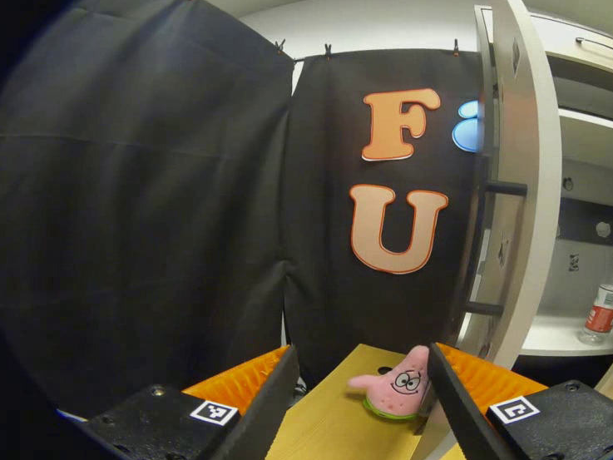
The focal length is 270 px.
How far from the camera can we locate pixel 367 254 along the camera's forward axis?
85.2cm

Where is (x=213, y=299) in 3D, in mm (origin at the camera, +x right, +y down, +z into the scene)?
(-298, 243, 772)

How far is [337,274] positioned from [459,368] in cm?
81.2

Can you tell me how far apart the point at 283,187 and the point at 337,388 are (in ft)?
2.61

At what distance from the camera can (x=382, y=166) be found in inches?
32.54

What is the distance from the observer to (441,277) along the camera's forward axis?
28.73 inches

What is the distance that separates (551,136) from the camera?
0.10 meters

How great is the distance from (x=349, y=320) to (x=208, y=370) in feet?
1.77

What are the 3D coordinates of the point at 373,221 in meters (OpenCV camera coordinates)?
(0.216, -0.030, 0.837)

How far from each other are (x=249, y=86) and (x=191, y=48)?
11.89 inches

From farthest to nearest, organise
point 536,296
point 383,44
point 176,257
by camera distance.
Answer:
point 383,44 → point 176,257 → point 536,296

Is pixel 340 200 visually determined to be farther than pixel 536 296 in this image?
Yes

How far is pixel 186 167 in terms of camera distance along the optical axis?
66.9 cm

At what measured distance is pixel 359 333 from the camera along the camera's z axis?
34.37 inches

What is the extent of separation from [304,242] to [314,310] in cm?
29.3

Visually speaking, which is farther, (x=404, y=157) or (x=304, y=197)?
(x=304, y=197)

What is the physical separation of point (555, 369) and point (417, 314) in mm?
497

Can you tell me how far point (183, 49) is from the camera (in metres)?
0.53

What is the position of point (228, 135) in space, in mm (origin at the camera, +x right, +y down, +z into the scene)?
(-263, -334, 780)

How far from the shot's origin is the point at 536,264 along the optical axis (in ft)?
0.37

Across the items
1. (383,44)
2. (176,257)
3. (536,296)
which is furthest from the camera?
(383,44)

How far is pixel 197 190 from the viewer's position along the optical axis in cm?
71.0

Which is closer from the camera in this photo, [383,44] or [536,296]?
[536,296]
